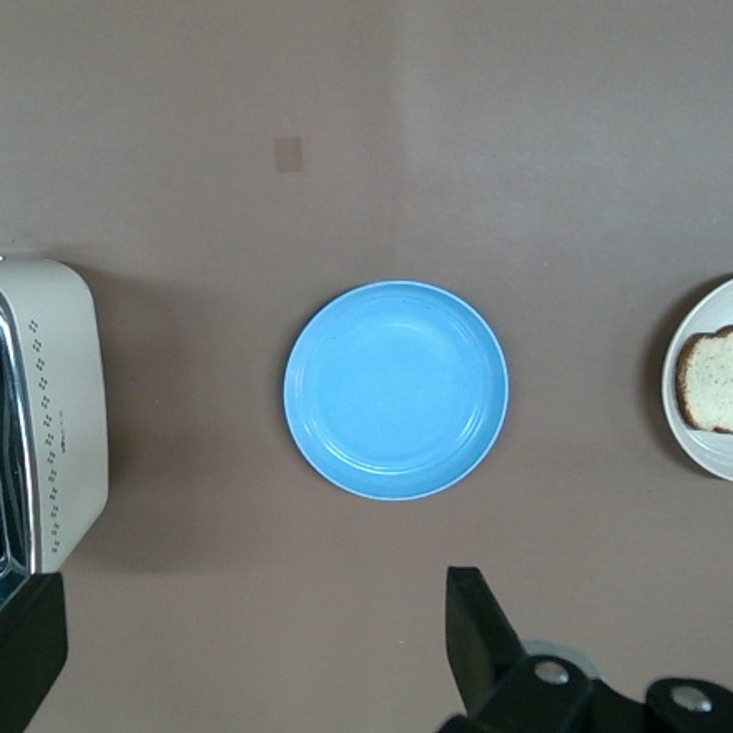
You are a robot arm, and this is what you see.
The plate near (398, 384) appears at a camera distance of 58 cm.
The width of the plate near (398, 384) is 20 cm.
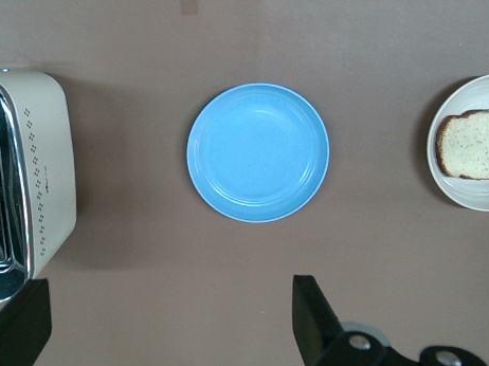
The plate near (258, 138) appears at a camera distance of 58 cm.
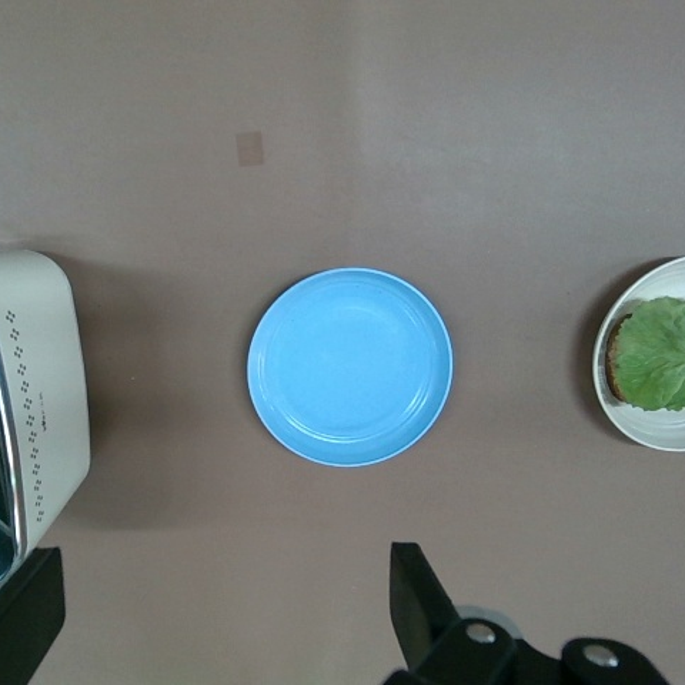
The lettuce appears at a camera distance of 53 cm.
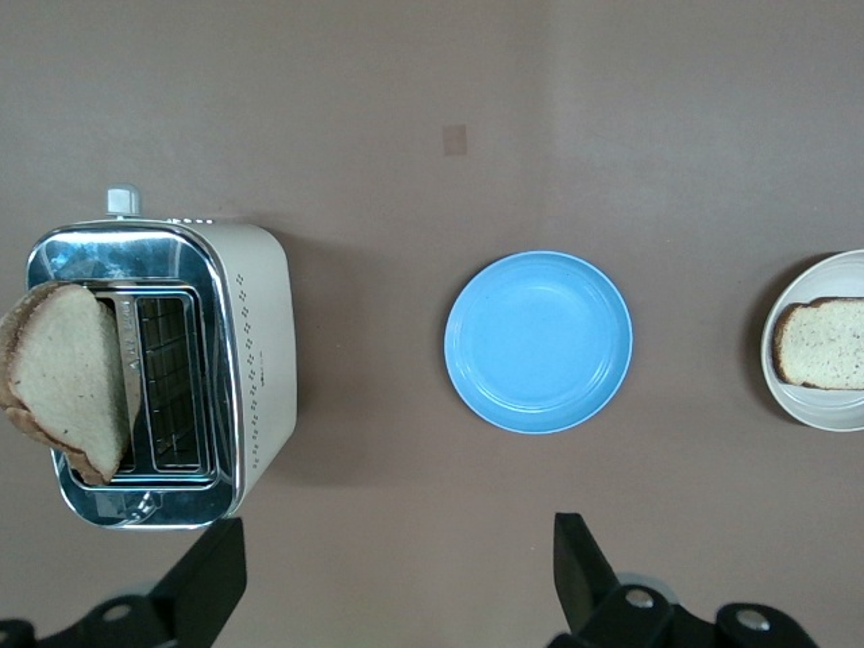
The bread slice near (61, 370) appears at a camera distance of 36 cm.
